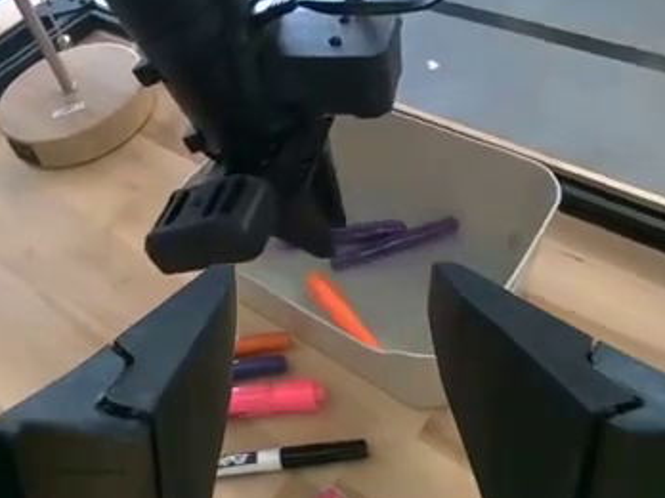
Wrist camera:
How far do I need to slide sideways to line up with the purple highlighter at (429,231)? 8.6 centimetres right
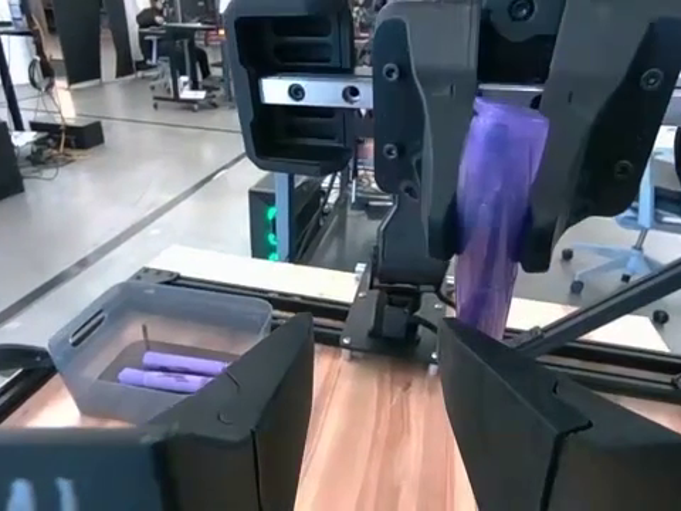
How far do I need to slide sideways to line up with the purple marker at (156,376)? 21.2 centimetres left
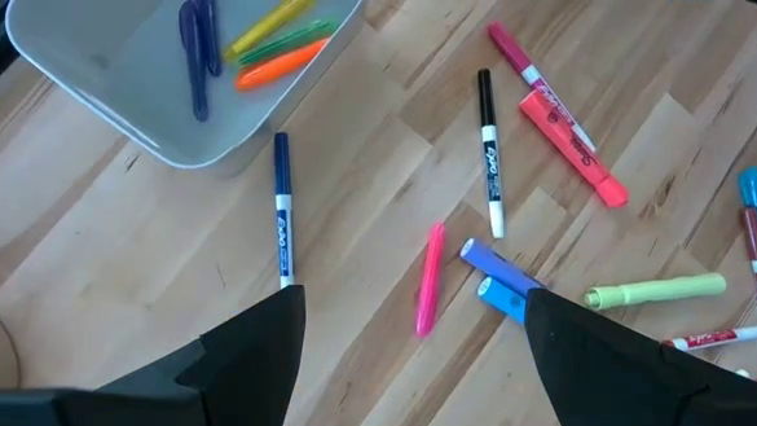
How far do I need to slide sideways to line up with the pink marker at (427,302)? 2.1 centimetres right
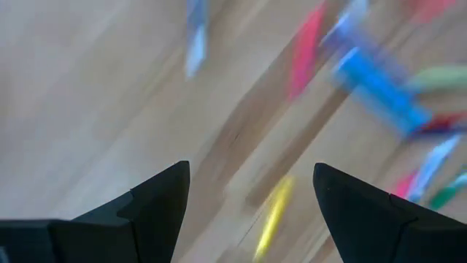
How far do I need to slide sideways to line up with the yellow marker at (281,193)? 3.7 centimetres right
